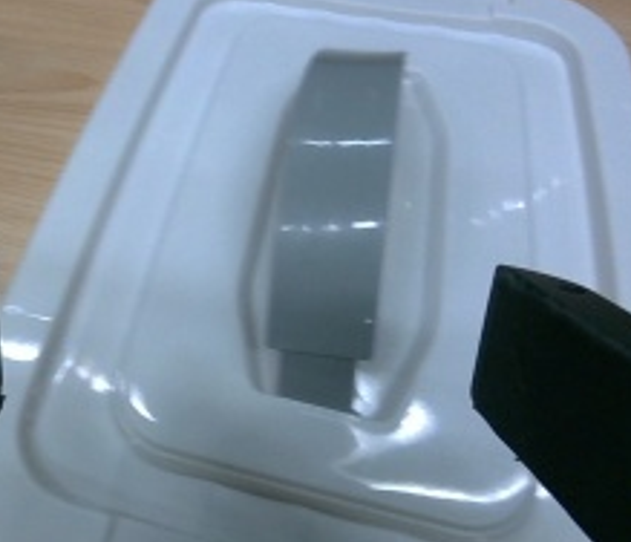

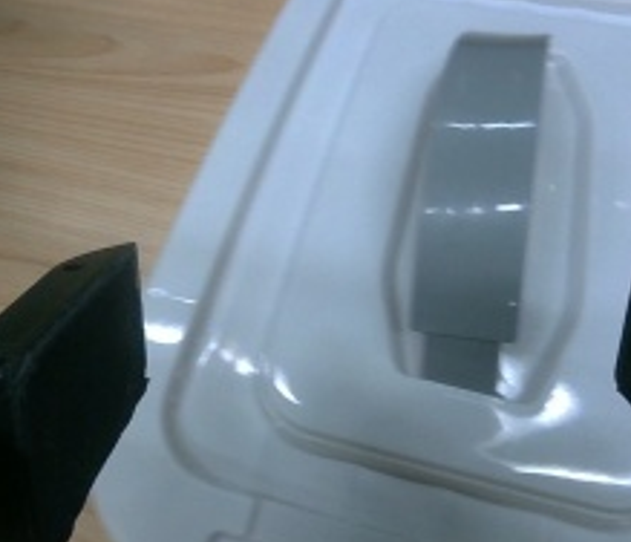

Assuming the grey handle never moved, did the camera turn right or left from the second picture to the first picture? right
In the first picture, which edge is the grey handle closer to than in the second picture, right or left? left
